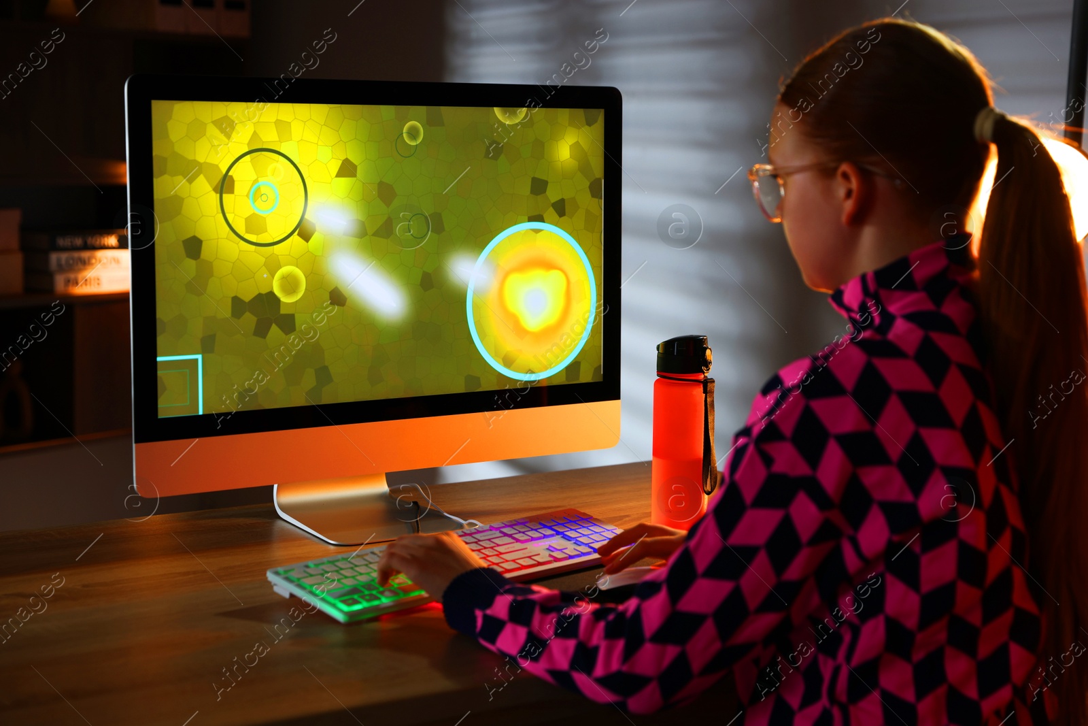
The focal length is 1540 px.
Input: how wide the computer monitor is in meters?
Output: 0.58 m
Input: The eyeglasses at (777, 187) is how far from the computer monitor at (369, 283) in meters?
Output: 0.53 m
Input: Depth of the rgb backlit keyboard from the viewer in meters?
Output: 1.72 m
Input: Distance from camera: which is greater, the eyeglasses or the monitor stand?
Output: the monitor stand
